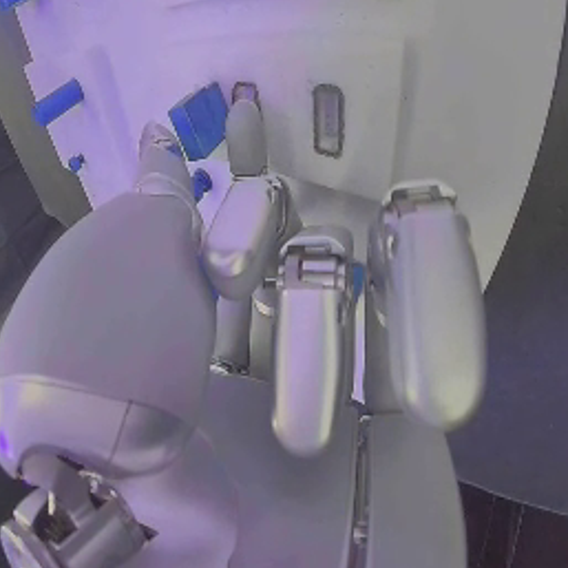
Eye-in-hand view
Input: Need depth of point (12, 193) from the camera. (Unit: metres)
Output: I'd estimate 0.806 metres.
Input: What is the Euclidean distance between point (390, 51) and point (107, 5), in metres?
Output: Approximately 0.154 metres.
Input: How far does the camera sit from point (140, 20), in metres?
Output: About 0.117 metres.
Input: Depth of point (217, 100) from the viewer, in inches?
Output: I'd estimate 4.7 inches.
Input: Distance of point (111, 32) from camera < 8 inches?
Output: Yep
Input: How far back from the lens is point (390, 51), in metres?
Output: 0.084 metres or so.
